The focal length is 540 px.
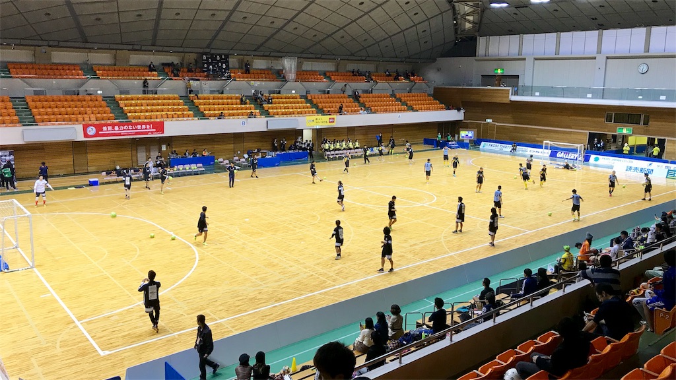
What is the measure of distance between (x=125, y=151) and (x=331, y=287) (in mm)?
24934

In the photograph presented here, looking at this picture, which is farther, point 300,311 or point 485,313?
point 300,311

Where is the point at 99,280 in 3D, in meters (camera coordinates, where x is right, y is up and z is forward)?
(-7.02, -2.67, 15.84)

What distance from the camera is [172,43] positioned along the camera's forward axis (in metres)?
38.6

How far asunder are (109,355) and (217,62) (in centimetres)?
3449

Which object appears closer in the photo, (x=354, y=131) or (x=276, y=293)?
(x=276, y=293)

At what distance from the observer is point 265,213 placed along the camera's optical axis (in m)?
24.2

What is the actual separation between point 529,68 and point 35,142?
41090 millimetres

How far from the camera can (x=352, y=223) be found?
22.3 meters

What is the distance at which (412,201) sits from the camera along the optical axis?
2658cm

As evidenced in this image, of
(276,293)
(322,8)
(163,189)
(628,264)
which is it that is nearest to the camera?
(628,264)

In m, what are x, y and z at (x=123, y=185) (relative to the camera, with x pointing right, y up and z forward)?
(-12.39, 0.29, 31.06)

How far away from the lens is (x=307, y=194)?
28188mm

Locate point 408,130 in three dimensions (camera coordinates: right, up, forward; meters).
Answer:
(6.81, 5.73, 52.19)

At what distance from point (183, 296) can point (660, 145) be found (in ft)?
134

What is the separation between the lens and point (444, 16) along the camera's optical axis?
4619 centimetres

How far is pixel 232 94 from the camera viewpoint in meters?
42.8

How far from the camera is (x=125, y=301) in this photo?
14.4 meters

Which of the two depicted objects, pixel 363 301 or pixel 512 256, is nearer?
pixel 363 301

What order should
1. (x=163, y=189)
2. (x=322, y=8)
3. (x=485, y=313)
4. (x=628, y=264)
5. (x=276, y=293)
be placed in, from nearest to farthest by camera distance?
(x=485, y=313), (x=628, y=264), (x=276, y=293), (x=163, y=189), (x=322, y=8)

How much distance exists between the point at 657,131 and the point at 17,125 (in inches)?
1704

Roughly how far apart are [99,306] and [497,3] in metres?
37.5

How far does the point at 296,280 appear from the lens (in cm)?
1597
